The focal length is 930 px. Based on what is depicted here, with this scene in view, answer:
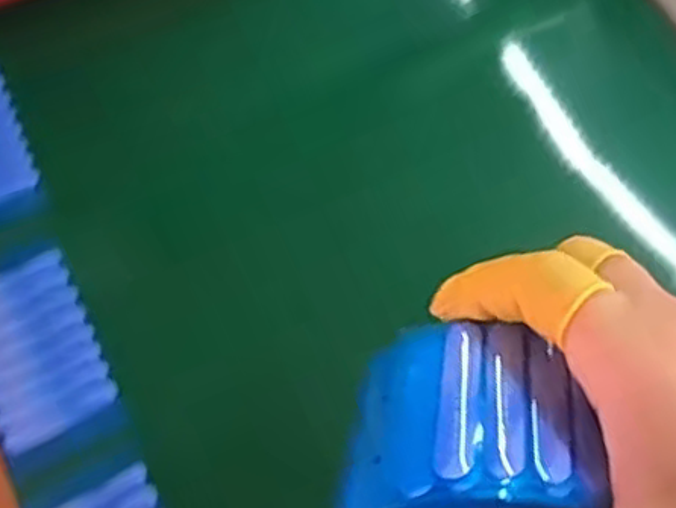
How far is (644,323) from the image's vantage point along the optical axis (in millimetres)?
221

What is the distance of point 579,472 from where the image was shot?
0.228 metres

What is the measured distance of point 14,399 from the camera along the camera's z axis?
18.57 inches

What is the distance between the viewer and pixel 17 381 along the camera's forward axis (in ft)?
1.562

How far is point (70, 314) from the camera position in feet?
1.586

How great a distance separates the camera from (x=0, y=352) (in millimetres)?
485

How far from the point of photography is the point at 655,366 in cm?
21.3

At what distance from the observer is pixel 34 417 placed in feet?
1.519

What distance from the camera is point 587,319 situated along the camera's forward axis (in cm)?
22.7
